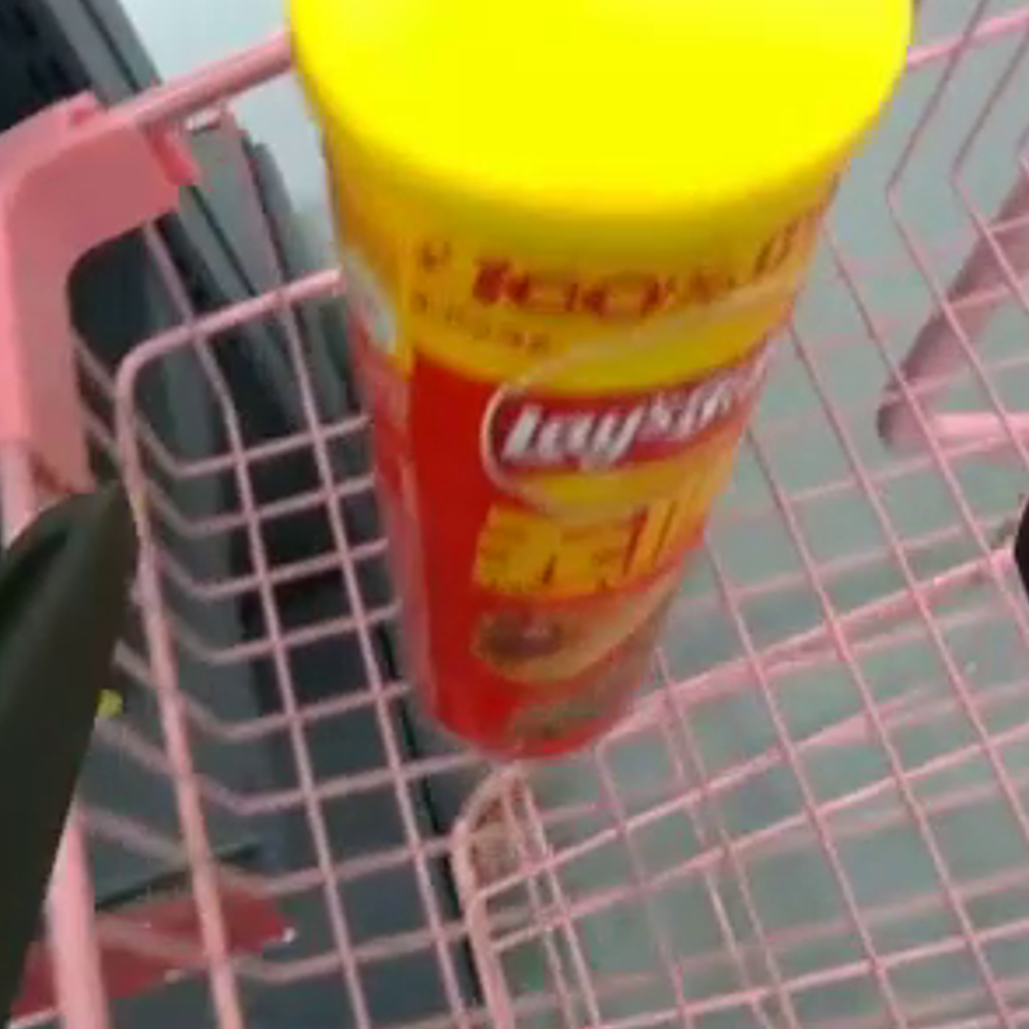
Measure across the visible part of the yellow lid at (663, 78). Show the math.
Real size ≈ 6.2 cm
Edges: (306, 78), (894, 78)
Apparent size = 894 − 306 = 588 px
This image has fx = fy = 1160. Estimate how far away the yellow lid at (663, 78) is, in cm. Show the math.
Distance from the camera = focal length × real size / apparent size = 1160 × 6.2 / 588 = 12.2 cm
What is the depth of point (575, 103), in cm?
11.9
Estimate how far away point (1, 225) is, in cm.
23.9
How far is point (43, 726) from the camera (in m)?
0.099
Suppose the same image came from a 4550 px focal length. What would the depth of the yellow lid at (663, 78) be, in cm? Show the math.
Distance from the camera = focal length × real size / apparent size = 4550 × 6.2 / 588 = 48.0 cm
